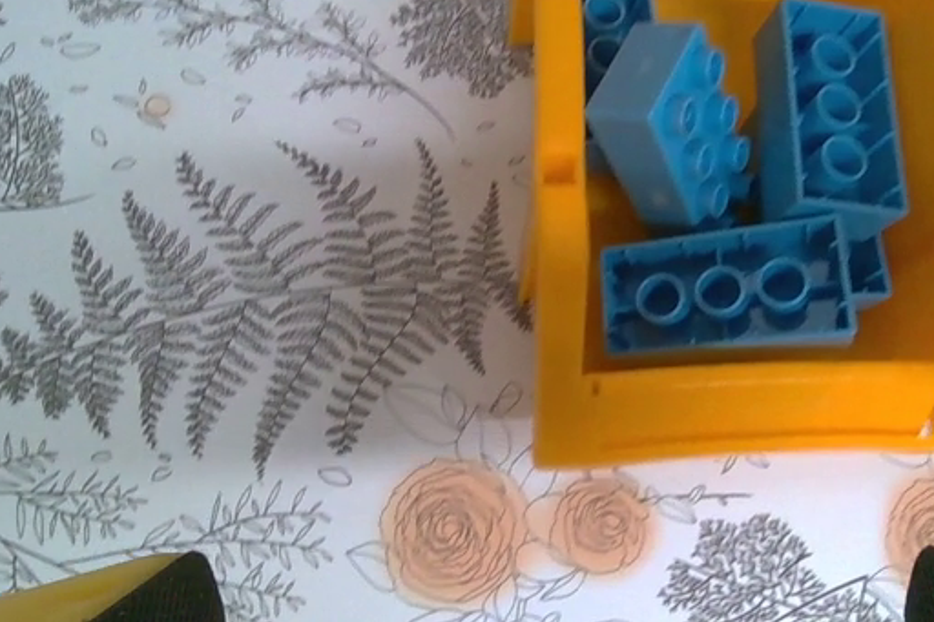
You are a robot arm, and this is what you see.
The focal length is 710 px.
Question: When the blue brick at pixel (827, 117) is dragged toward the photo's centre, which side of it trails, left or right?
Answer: right

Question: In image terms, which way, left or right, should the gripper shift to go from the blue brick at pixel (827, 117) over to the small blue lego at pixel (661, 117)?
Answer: left

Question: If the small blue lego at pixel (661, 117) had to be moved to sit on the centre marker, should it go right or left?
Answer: left

